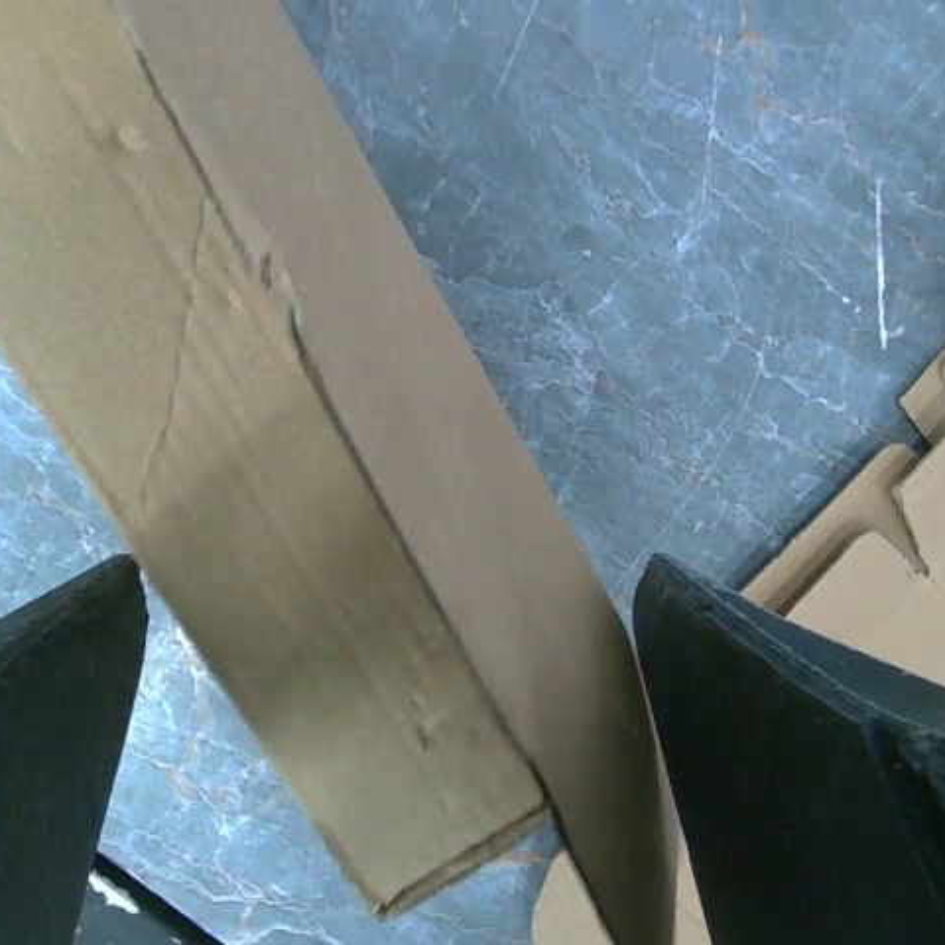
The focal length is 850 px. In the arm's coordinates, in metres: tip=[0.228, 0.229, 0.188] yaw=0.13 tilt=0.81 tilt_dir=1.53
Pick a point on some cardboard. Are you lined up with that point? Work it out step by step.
Cardboard: pixel (115, 148)
Going straight down, the gripper lands at: (388, 571)
Error right in the image ≈ -0.044 m
Error up in the image ≈ 0.070 m
Image right, in the arm's axes = (cos(yaw), sin(yaw)) = (cos(0.13), sin(0.13)) = (0.992, 0.130)
Image up, in the arm's axes = (-sin(yaw), cos(yaw)) = (-0.130, 0.992)
Move = error right × image right + error up × image up = -0.044 × (0.992, 0.130) + 0.070 × (-0.130, 0.992) = (-0.053, 0.064) m
Goal = tip + move = (0.228, 0.229) + (-0.053, 0.064) = (0.175, 0.293) m
Distance to move = √((-0.053)² + 0.064²) = 0.083 m
Lined up (within 0.02 m)? 0.083 ≥ 0.02, so no
